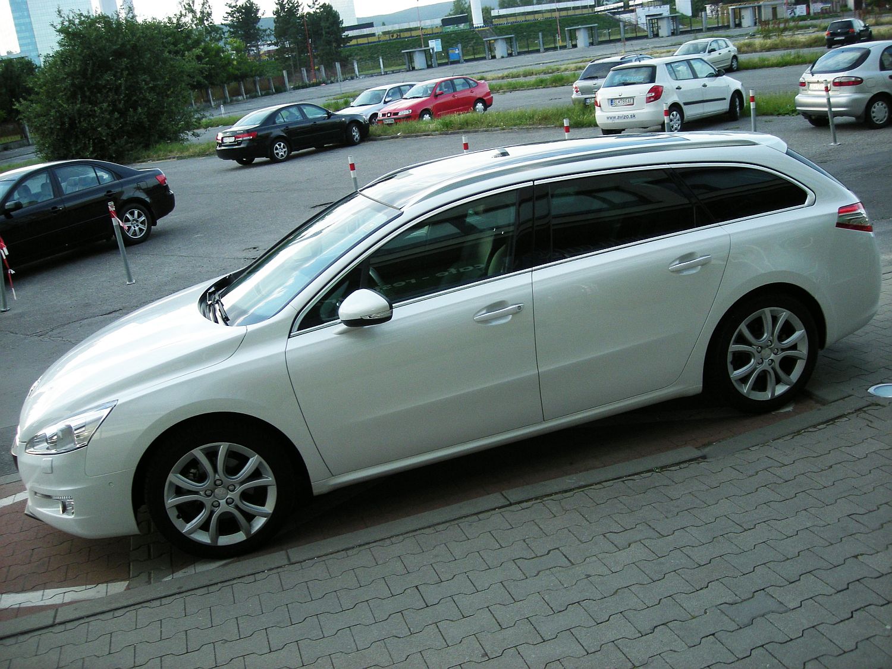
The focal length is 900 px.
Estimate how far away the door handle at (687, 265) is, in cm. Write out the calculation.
Endpoints: (668, 270), (711, 259)
True span ≈ 21.5 cm
Span in the image = √((711 - 668)² + (270 - 259)²) = 44 px
Distance = focal length × true span / span in the image = 900 × 21.5 / 44 = 439.8 cm
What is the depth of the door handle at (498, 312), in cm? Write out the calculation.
Endpoints: (473, 319), (523, 307)
True span ≈ 23.6 cm
Span in the image = √((523 - 473)² + (319 - 307)²) = 51 px
Distance = focal length × true span / span in the image = 900 × 23.6 / 51 = 416.5 cm
